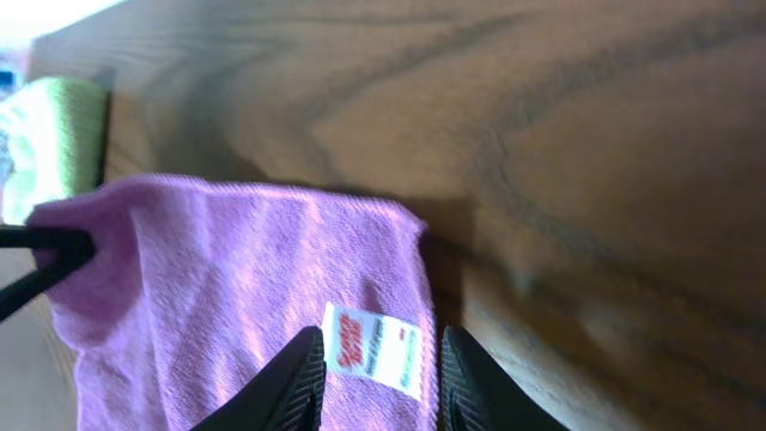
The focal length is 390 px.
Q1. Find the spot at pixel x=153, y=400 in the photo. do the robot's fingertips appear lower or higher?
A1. higher

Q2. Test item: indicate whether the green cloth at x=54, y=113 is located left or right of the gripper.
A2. left

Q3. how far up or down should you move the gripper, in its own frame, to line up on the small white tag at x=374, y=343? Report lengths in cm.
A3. down: 2.4cm

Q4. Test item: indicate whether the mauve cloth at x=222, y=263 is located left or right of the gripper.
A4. left

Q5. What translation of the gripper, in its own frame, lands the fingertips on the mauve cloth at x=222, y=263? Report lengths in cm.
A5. left: 7.9cm / down: 3.2cm / forward: 9.3cm

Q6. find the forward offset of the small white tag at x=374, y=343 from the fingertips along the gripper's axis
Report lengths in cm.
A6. 3.1cm

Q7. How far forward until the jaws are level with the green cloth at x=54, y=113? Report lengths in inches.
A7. 9.9in

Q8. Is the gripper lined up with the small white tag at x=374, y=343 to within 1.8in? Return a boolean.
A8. true

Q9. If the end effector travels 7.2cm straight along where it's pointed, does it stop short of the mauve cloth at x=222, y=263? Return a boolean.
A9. true

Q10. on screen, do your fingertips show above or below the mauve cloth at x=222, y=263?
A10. below

